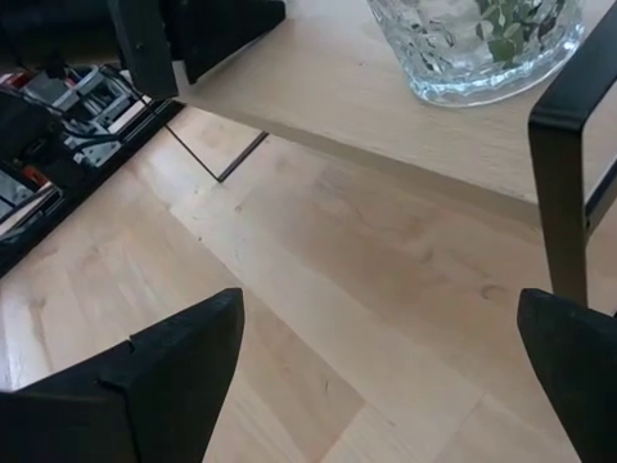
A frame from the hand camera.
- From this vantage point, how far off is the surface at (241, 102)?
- Approx. 22.5 cm.
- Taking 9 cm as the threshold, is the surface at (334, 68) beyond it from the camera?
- Yes.
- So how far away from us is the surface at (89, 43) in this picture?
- Approx. 25.4 cm.
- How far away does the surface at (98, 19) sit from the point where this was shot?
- Approx. 24.7 cm.
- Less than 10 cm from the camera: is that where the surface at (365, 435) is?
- No.
